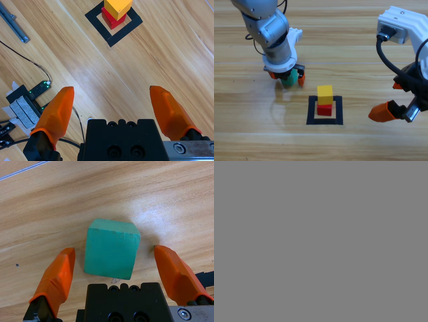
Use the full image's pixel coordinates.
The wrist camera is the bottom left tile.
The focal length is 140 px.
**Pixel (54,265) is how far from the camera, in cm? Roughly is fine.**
I'd estimate 11 centimeters.

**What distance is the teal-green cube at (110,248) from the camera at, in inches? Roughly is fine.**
Looks like 4 inches.

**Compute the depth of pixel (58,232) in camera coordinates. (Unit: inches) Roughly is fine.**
Estimated at 6 inches.

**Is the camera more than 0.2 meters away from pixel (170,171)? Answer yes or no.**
No

